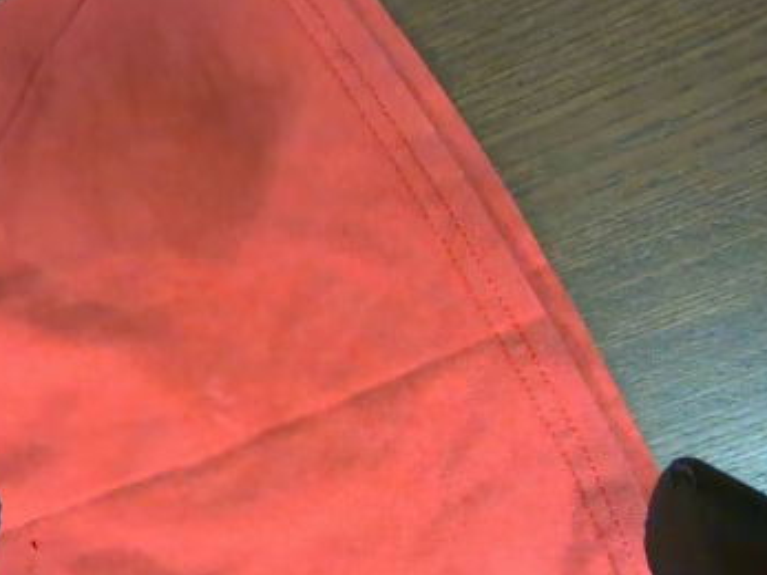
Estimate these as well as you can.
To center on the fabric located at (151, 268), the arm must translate left.
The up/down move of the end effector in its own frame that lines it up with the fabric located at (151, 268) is 2.7 centimetres down.
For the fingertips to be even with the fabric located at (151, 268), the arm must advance 11.5 centimetres.
